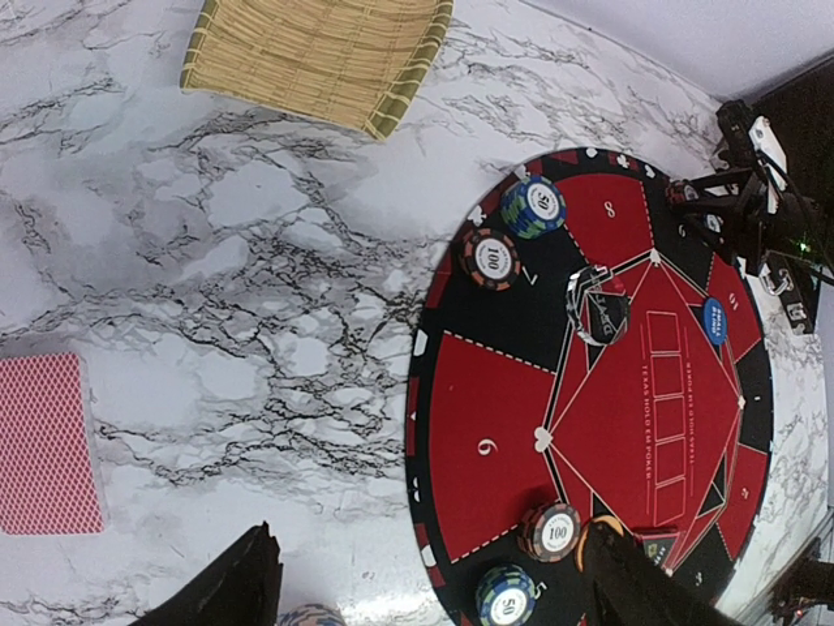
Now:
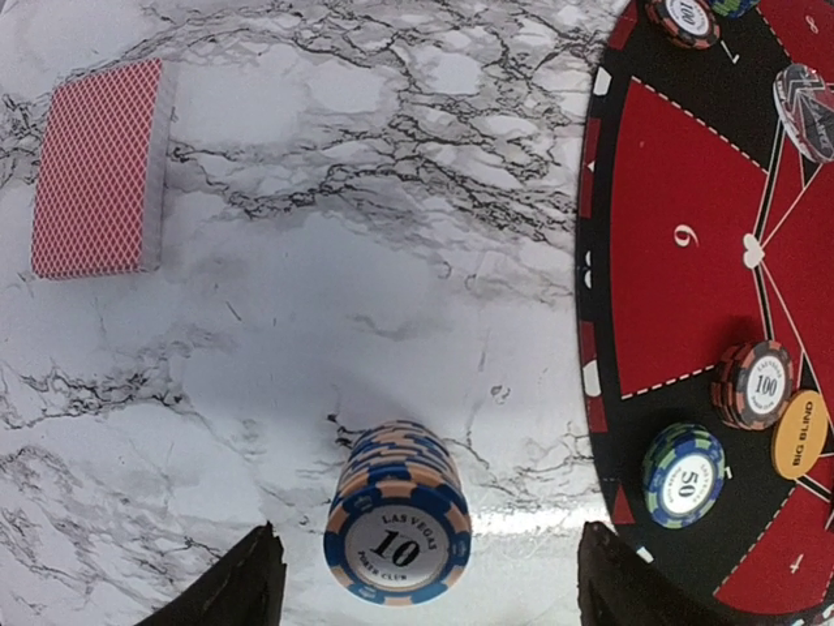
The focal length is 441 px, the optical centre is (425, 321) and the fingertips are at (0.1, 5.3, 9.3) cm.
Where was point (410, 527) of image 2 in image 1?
out of view
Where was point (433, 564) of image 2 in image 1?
out of view
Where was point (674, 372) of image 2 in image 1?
[487, 537]
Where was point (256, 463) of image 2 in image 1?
out of view
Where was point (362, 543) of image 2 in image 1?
out of view
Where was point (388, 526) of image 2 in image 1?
out of view
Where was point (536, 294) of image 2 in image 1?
[382, 512]
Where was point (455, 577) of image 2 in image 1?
out of view
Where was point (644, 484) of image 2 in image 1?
[477, 611]
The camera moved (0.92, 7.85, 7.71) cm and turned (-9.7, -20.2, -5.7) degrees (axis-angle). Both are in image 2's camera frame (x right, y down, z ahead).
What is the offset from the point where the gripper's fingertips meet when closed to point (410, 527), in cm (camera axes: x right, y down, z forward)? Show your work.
Same point in image 1: out of view, so can't triangulate
Estimated depth ≈ 10.7 cm
Right of the camera ≈ -0.4 cm
Down from the camera ≈ 5.4 cm
Offset = (right, down, depth) - fingertips = (-0.4, 5.4, 10.7) - (0.1, 5.3, 9.3) = (-0.5, 0.1, 1.4) cm
Would closing now pinch that exact spot? maybe
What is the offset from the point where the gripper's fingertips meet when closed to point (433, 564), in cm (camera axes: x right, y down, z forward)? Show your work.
Same point in image 1: out of view, so can't triangulate
Estimated depth ≈ 10.8 cm
Right of the camera ≈ 0.2 cm
Down from the camera ≈ 6.6 cm
Offset = (right, down, depth) - fingertips = (0.2, 6.6, 10.8) - (0.1, 5.3, 9.3) = (0.1, 1.3, 1.5) cm
Would closing now pinch that exact spot? maybe
